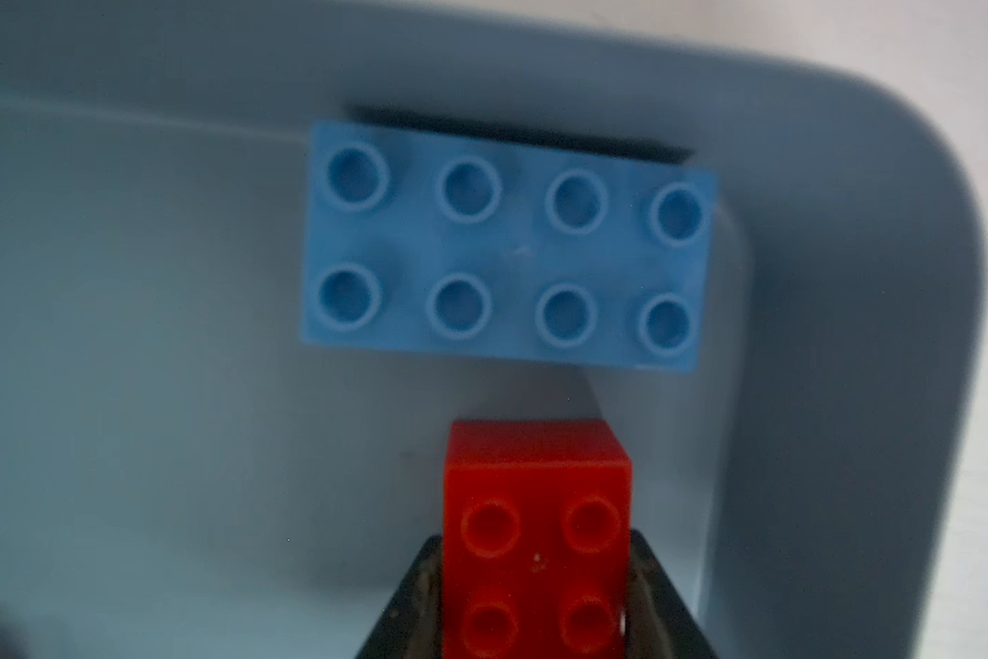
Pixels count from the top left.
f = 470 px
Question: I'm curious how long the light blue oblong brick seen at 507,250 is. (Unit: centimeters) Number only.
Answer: 6.2

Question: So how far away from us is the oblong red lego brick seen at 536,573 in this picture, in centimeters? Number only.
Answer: 8.0

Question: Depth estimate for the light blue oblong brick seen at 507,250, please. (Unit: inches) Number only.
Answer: 2.9

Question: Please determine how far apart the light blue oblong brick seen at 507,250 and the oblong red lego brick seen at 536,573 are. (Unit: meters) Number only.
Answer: 0.051

